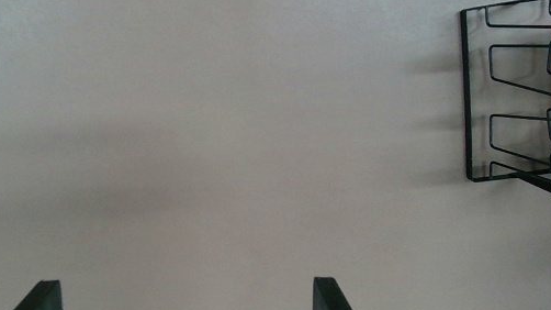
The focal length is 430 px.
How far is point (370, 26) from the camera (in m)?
0.54
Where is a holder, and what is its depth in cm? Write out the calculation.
Location: (510, 122)
Edges: (511, 1), (511, 178)
Apparent size = 178 - 1 = 177 px
True size ≈ 22.7 cm
Distance = focal length * true size / apparent size = 430 * 22.7 / 177 = 55.1 cm
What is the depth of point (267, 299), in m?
0.62
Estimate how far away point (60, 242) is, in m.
0.61
